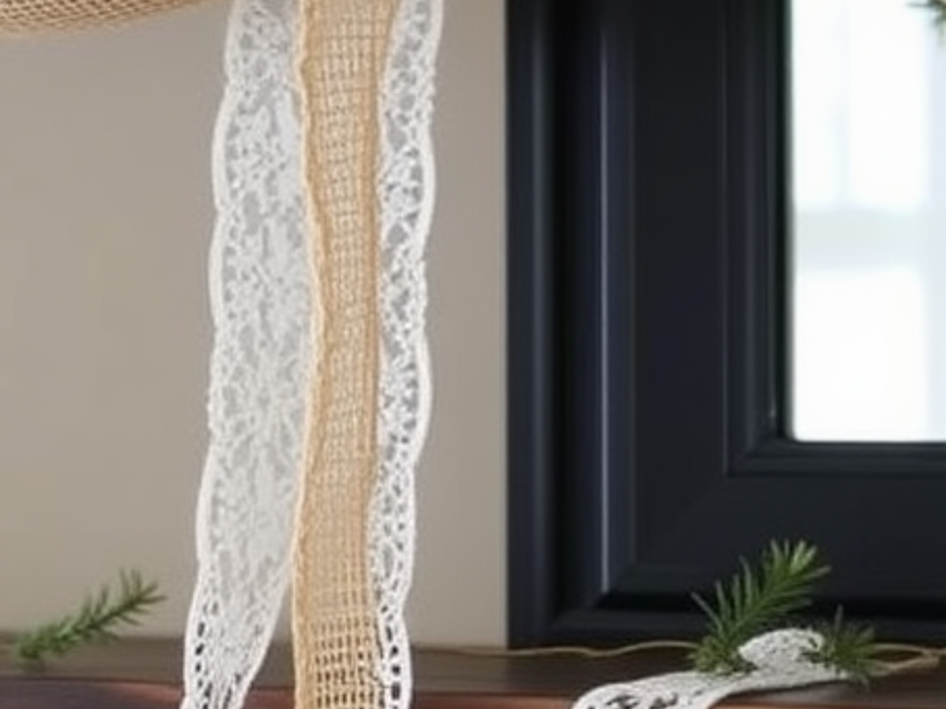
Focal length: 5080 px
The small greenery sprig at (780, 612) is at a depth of 1.3 meters.
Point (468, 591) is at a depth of 1.4 meters.
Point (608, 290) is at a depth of 1.4 meters.
